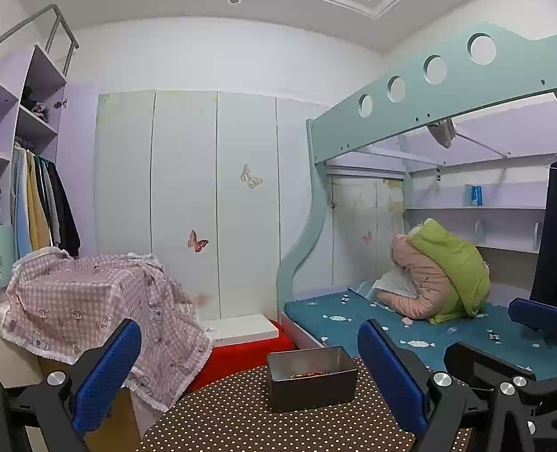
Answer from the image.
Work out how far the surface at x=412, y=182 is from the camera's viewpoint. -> Approximately 6.8ft.
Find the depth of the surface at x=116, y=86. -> 4.4ft.
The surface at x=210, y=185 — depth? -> Depth: 5.2ft.
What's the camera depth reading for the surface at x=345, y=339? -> Close to 3.9ft.
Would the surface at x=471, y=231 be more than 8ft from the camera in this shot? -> No
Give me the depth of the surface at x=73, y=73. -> Somewhere near 4.0ft.
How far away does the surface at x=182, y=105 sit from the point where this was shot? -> Roughly 5.0ft.
